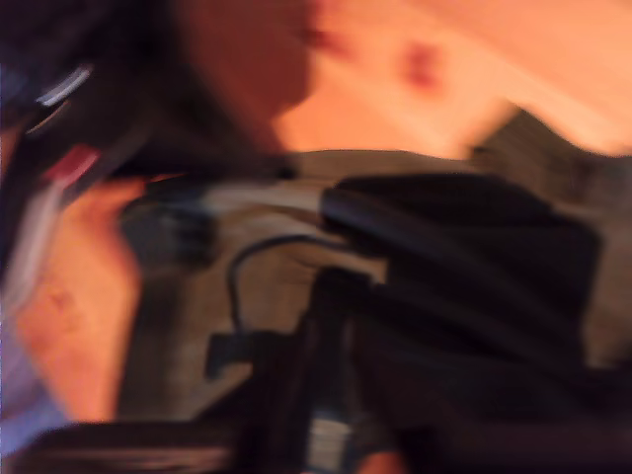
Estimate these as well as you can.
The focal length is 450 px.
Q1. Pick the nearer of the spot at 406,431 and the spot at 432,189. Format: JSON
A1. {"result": "spot at 406,431"}

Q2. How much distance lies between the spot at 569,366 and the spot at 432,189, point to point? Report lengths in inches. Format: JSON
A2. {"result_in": 3.8}

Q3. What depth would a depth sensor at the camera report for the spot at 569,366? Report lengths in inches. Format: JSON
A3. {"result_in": 7.2}

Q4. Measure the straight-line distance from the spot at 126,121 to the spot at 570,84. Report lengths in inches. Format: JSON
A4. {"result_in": 7.6}

